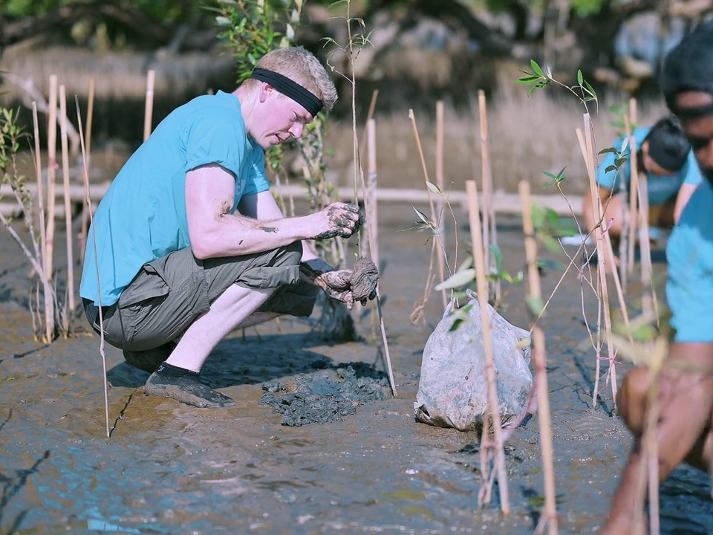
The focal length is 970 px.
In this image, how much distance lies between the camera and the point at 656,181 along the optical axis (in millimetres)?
5629

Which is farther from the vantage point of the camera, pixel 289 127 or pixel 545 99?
pixel 545 99

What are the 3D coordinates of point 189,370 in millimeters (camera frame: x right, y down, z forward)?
(-616, 379, 3584)

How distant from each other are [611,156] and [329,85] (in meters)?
2.71

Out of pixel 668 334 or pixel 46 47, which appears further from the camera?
pixel 46 47

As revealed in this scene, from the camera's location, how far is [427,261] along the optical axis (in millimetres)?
6342

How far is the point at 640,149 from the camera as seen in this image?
5447 millimetres

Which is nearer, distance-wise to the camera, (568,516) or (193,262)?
(568,516)

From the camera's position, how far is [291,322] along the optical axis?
498 cm

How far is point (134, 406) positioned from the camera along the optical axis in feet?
11.9

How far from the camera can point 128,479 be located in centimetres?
294

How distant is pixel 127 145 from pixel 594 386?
827 centimetres

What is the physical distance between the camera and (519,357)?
3368mm

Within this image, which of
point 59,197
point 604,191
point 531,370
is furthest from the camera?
point 59,197

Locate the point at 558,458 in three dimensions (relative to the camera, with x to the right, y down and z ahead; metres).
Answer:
(0.65, 0.62, 3.10)

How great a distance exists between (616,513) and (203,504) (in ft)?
4.00

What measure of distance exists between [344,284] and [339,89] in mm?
8790

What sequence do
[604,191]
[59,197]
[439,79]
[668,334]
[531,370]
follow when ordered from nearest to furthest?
[668,334] < [531,370] < [604,191] < [59,197] < [439,79]

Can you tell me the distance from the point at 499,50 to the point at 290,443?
9.48 meters

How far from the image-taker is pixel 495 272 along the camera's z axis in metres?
2.45

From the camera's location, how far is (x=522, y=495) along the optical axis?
110 inches

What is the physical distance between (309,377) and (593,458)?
122 centimetres

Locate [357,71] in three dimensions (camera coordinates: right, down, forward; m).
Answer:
(0.02, -2.45, 12.10)
